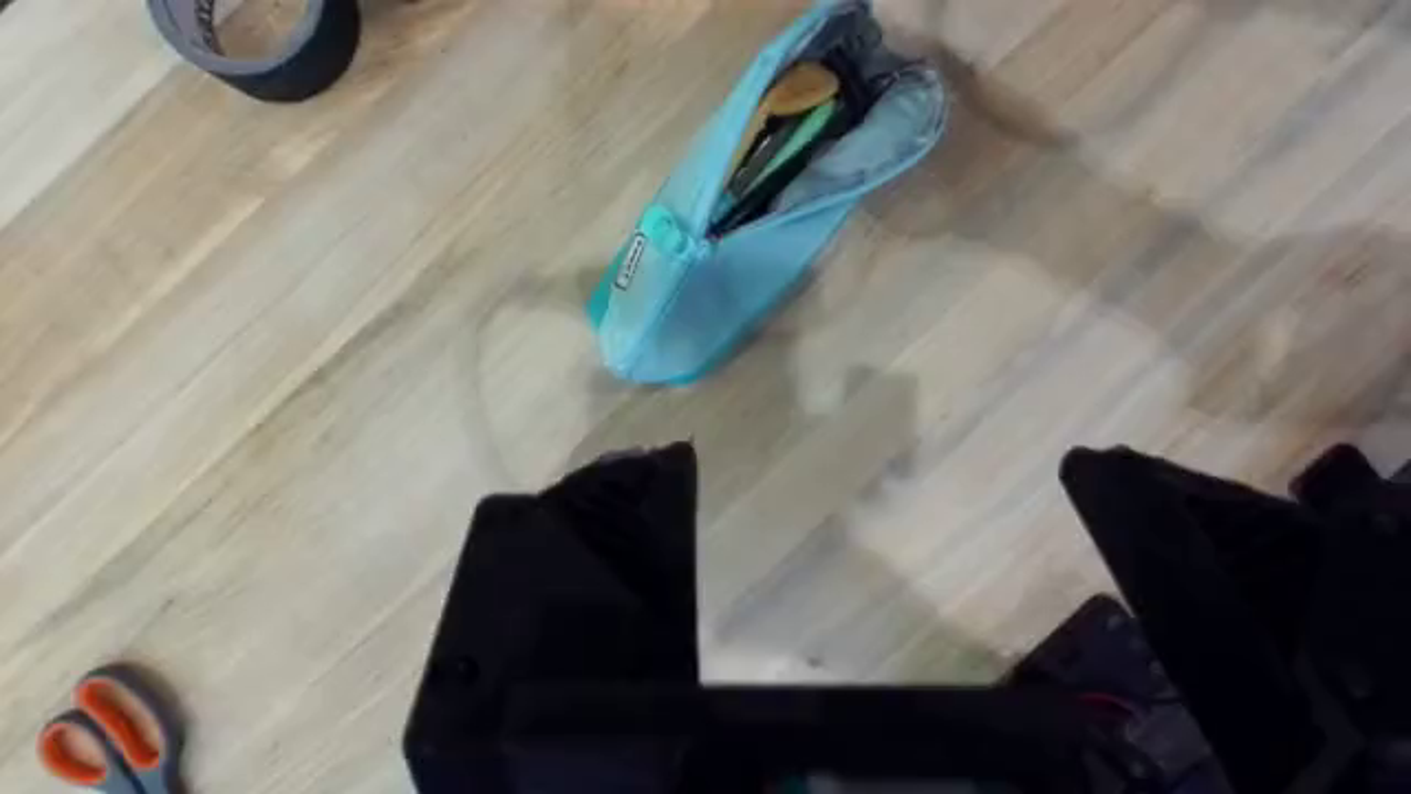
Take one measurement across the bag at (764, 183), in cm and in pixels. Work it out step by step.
Real size ≈ 23.0 cm
Edge pixels: (600, 351), (892, 53)
Apparent size = √((892 − 600)² + (351 − 53)²) = 417 px
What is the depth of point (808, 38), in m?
0.392
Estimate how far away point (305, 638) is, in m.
0.493
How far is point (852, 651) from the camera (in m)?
0.503
